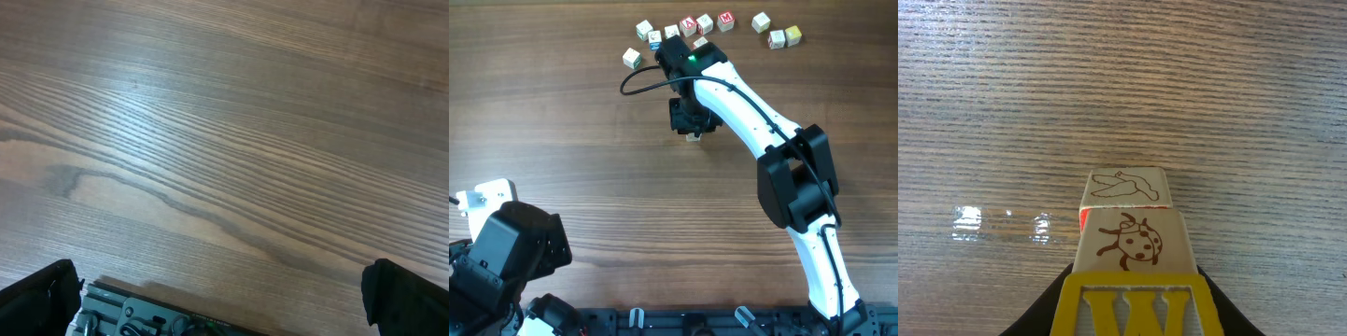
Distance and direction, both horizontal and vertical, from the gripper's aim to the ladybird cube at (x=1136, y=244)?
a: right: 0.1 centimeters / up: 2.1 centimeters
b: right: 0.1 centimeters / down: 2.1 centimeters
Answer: a
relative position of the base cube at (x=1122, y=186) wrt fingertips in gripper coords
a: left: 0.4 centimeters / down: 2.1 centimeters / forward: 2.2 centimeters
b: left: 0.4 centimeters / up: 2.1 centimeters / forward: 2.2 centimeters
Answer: b
